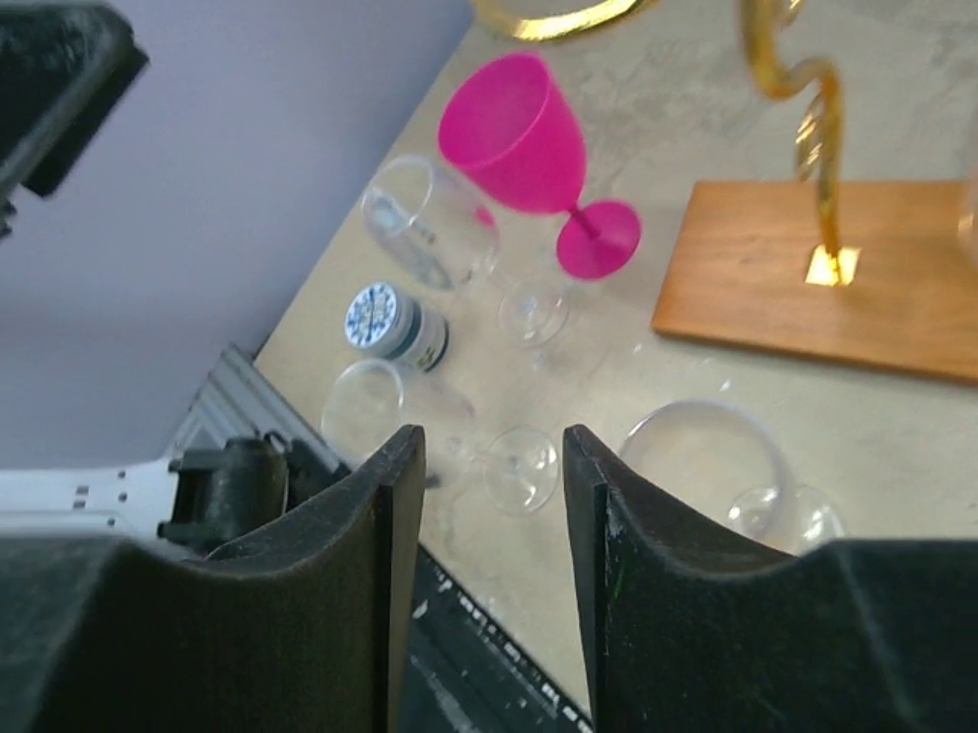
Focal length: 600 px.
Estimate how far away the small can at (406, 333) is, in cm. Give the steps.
Real size ~ 9.1 cm
Edge pixels: (352, 304), (443, 354)
Size in the image = sqrt((443 - 352)**2 + (354 - 304)**2) = 104 px
Distance from the camera = focal length * real size / size in the image = 600 * 9.1 / 104 = 52.5 cm
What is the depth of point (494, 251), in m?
0.415
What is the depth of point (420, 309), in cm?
52.3
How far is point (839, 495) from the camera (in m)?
0.350
